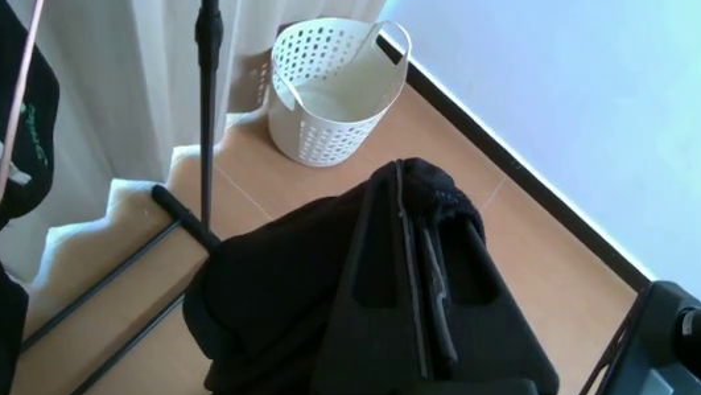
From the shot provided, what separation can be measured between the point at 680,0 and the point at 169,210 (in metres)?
1.477

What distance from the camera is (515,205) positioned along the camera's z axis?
5.451 feet

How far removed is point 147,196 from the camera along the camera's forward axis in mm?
1286

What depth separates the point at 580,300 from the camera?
154.1 centimetres

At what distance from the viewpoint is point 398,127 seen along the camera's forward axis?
168.4 cm

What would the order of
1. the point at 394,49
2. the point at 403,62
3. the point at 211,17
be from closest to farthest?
the point at 211,17 < the point at 403,62 < the point at 394,49

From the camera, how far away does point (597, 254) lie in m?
1.620

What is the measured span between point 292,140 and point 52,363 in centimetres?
82.6

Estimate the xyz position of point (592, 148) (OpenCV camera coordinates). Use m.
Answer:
(0.819, -0.166, 1.418)

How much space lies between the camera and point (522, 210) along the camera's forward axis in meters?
1.658

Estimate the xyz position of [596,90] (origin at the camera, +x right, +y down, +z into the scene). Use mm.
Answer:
(766, -334, 1302)

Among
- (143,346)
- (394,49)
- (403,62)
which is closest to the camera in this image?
(143,346)

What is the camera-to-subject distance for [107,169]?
1155mm

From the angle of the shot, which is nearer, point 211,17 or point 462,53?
point 211,17

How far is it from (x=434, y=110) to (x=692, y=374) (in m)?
1.435

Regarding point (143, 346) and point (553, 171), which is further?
point (553, 171)

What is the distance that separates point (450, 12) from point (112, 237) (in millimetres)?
1278

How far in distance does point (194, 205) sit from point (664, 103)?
140.9 centimetres

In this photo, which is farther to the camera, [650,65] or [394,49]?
[394,49]

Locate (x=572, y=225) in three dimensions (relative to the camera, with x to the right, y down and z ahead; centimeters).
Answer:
(85.8, 10.7, 162.6)

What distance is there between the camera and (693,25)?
1050 mm

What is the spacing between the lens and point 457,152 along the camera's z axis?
170.5cm

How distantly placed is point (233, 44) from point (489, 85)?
940 millimetres
